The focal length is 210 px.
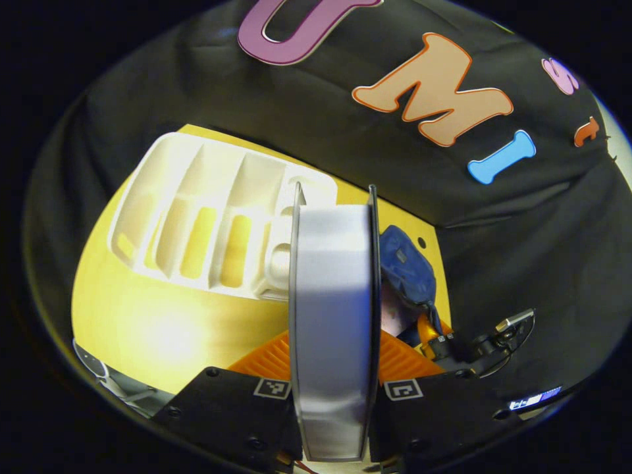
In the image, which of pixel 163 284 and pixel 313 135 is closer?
pixel 163 284

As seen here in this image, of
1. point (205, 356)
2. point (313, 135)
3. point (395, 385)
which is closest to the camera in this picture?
point (395, 385)

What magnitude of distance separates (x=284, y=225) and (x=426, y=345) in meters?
0.39

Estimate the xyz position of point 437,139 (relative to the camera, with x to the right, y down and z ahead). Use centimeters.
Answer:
(29.0, -27.8, 40.5)

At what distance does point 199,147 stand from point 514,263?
103.5cm

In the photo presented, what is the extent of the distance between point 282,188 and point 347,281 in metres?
0.30

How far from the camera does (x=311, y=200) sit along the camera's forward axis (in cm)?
38.2

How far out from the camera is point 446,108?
31.0 centimetres

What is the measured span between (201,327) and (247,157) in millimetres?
368

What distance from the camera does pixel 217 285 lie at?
1.280 ft

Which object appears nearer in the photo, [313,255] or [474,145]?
[313,255]

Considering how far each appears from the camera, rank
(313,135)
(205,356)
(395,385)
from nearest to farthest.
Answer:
(395,385), (205,356), (313,135)

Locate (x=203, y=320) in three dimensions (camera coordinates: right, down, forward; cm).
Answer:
(-22.7, 18.3, 34.3)

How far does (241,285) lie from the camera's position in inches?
16.10

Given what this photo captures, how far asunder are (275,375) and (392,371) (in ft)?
0.17

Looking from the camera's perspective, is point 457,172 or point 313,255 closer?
point 313,255

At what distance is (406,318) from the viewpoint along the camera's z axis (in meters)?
0.46

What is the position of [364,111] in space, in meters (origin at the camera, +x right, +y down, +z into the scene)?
(0.097, -0.315, 0.379)

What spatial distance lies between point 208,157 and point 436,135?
1.626ft

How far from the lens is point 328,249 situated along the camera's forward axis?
0.08m

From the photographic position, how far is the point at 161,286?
332 mm

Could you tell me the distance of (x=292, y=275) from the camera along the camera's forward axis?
0.07 m

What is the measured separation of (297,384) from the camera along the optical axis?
6.4cm
